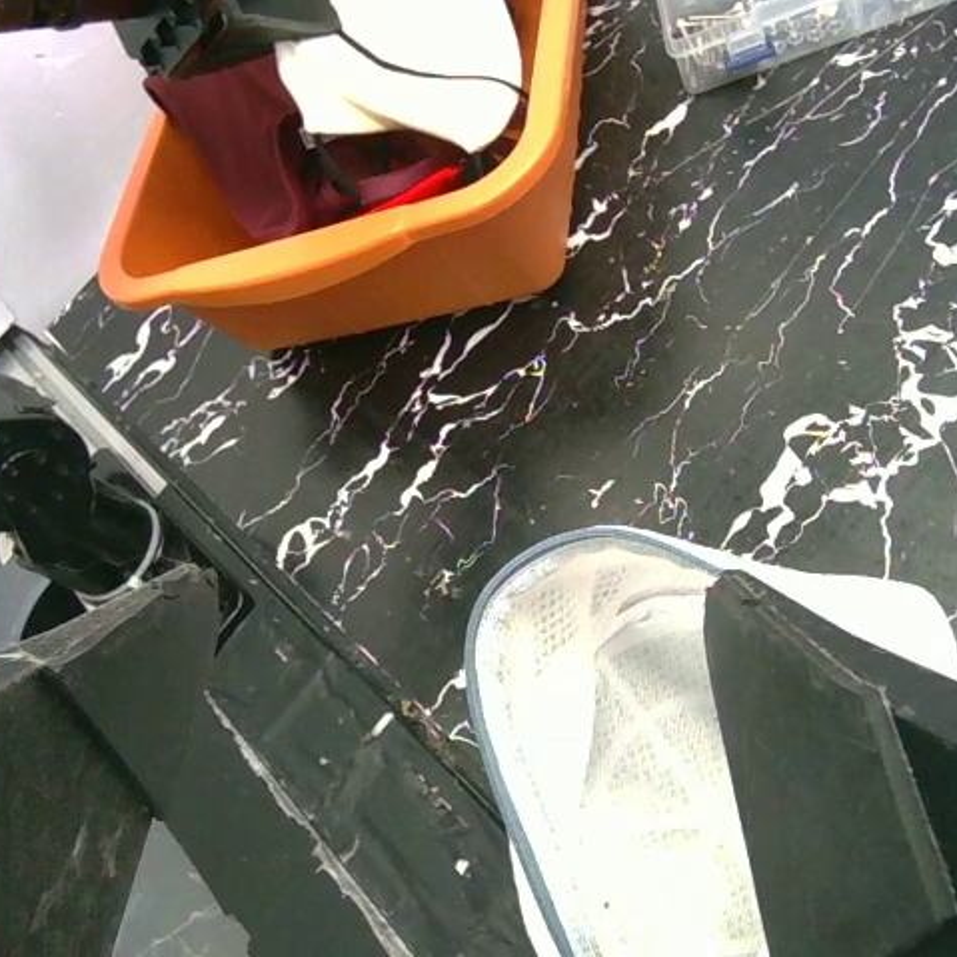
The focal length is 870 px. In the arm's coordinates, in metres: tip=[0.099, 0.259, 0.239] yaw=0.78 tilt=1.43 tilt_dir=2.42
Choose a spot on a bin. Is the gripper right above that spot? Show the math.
Bin: pixel (454, 252)
Spot straight below the gripper: (735, 811)
Error right in the picture ≈ -0.083 m
Error up in the picture ≈ 0.260 m
Picture right, in the arm's axes = (cos(yaw), sin(yaw)) = (cos(0.78), sin(0.78)) = (0.711, 0.703)
Picture up, in the arm's axes = (-sin(yaw), cos(yaw)) = (-0.703, 0.711)
Move = error right × picture right + error up × picture up = -0.083 × (0.711, 0.703) + 0.260 × (-0.703, 0.711) = (-0.242, 0.127) m
New position = tip + move = (0.099, 0.259) + (-0.242, 0.127) = (-0.143, 0.386) m
Length of the move = √((-0.242)² + 0.127²) = 0.273 m
Lined up (within 0.02 m)? 0.273 ≥ 0.02, so no
